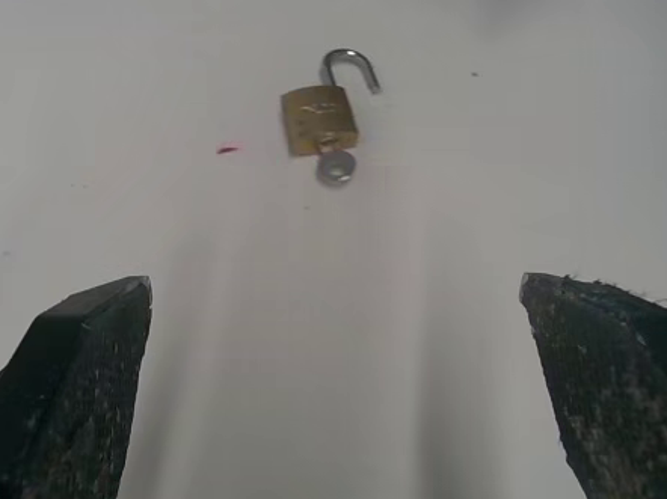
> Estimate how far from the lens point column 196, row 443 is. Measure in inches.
6.1 in
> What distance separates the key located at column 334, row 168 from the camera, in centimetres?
20.2 cm
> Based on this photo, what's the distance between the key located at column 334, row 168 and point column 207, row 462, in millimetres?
102 mm
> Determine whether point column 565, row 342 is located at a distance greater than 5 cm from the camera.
yes
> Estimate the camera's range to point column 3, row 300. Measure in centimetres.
17.5 cm
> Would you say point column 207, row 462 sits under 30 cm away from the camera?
yes
